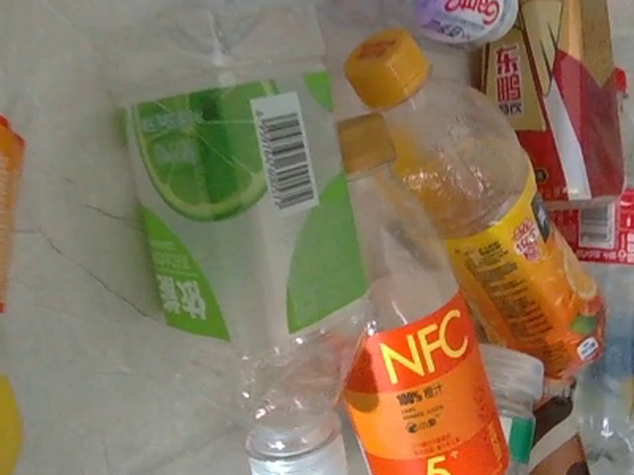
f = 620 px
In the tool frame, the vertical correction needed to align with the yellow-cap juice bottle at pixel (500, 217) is 6.0 cm down.
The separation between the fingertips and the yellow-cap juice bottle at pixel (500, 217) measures 18.5 cm.
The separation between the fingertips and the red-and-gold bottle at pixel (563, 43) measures 27.0 cm.
